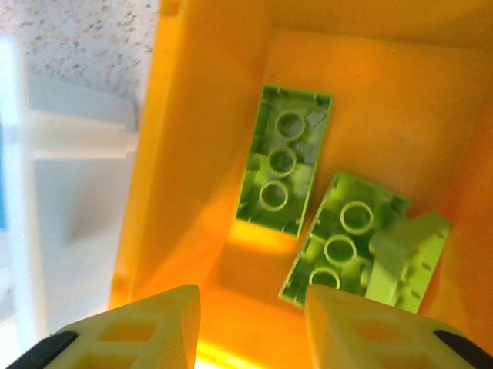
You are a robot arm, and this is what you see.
Report the distance the yellow-orange rectangular plastic bin at (186, 153) lies ahead of the fingertips along the gripper's heading.
Approx. 30 millimeters
From the wrist camera's point of view, how high or low is the yellow-orange rectangular plastic bin at (186, 153) relative to the gripper's aim?
Up by 37 millimeters
By how much, and which way, is the yellow-orange rectangular plastic bin at (186, 153) off to the side of the gripper?
Left by 23 millimeters
